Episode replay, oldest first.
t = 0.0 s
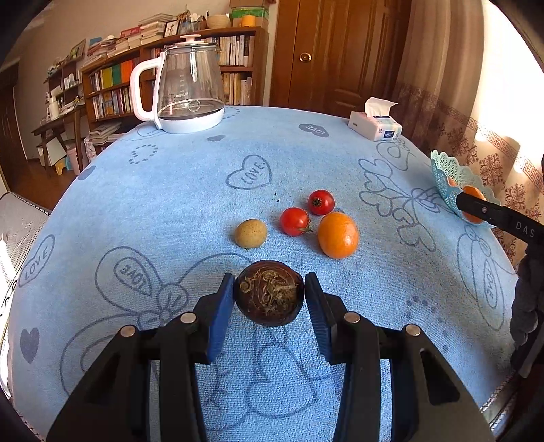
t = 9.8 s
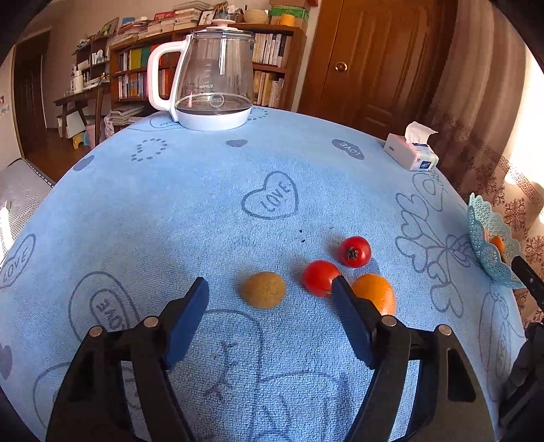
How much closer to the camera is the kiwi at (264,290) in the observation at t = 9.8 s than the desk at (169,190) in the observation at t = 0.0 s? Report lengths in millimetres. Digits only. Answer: 103
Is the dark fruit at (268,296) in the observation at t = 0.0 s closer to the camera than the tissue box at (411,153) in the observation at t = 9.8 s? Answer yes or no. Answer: Yes
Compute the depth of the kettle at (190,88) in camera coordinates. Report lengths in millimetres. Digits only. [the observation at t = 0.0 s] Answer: 324
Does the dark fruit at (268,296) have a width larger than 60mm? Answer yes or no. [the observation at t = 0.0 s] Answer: No
